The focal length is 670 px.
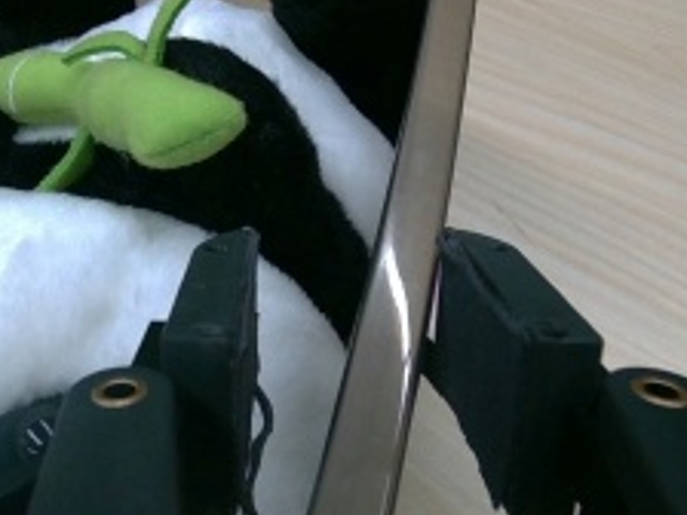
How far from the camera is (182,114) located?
0.343ft

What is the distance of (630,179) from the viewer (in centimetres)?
28.6

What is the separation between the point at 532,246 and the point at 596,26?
5.89 inches

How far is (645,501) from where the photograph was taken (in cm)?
6.0

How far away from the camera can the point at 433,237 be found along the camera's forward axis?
10.2 centimetres

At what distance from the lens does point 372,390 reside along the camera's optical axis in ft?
0.290

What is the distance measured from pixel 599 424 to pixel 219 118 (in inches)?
2.82

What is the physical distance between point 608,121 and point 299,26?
0.583 feet

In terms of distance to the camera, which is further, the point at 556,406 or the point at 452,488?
the point at 452,488

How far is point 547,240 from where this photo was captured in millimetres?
269

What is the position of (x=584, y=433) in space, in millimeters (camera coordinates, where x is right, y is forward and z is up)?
(26, 74, -19)

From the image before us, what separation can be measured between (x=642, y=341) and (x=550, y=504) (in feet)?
0.600

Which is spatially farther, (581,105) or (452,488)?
(581,105)

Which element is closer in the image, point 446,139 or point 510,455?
point 510,455

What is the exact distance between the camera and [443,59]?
0.140m

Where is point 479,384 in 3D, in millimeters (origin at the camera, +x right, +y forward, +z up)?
(17, 84, -16)

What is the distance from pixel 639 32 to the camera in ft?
1.123
